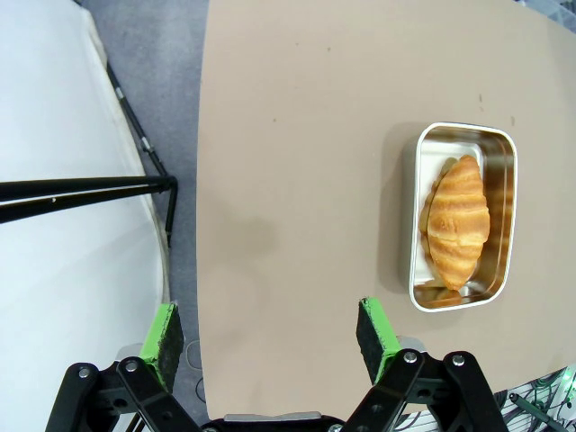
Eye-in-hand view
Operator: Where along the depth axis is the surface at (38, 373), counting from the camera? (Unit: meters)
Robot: 0.480 m
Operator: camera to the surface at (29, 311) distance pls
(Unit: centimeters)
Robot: 49.9 cm
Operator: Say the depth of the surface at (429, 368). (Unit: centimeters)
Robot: 9.4 cm
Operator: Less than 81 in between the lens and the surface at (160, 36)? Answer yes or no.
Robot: Yes
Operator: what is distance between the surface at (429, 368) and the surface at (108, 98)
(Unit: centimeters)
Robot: 127.2 cm
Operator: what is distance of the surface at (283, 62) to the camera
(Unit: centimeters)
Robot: 30.9 cm
